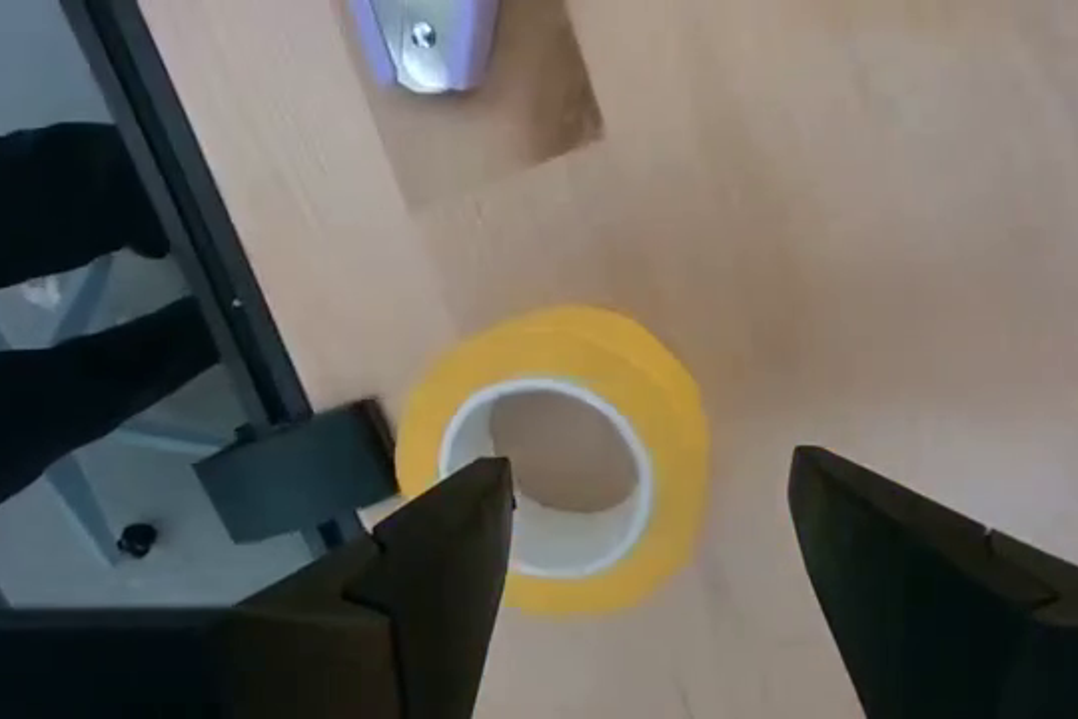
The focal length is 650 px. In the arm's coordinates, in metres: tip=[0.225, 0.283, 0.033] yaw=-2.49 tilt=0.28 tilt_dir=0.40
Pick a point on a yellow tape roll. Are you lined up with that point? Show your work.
Yellow tape roll: pixel (553, 460)
Going straight down, the gripper lands at: (661, 449)
Offset right in the picture ~ -0.030 m
Offset up in the picture ~ -0.018 m
Picture right, in the arm's axes = (cos(yaw), sin(yaw)) = (cos(-2.49), sin(-2.49)) = (-0.795, -0.606)
Picture up, in the arm's axes = (-sin(yaw), cos(yaw)) = (0.606, -0.795)
Move = offset right * picture right + offset up * picture up = -0.030 * (-0.795, -0.606) + (-0.018) * (0.606, -0.795) = (0.013, 0.032) m
New position = tip + move = (0.225, 0.283) + (0.013, 0.032) = (0.238, 0.315) m
Distance to move = sqrt(0.013**2 + 0.032**2) = 0.035 m
Lined up (within 0.02 m)? 0.035 >= 0.02, so no
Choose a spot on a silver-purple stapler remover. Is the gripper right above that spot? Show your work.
Silver-purple stapler remover: pixel (420, 40)
Going straight down, the gripper lands at: (661, 449)
Offset right in the picture ~ -0.051 m
Offset up in the picture ~ 0.073 m
Picture right, in the arm's axes = (cos(yaw), sin(yaw)) = (cos(-2.49), sin(-2.49)) = (-0.795, -0.606)
Picture up, in the arm's axes = (-sin(yaw), cos(yaw)) = (0.606, -0.795)
Move = offset right * picture right + offset up * picture up = -0.051 * (-0.795, -0.606) + 0.073 * (0.606, -0.795) = (0.085, -0.027) m
New position = tip + move = (0.225, 0.283) + (0.085, -0.027) = (0.310, 0.256) m
Distance to move = sqrt(0.085**2 + (-0.027)**2) = 0.089 m
Lined up (within 0.02 m)? 0.089 >= 0.02, so no
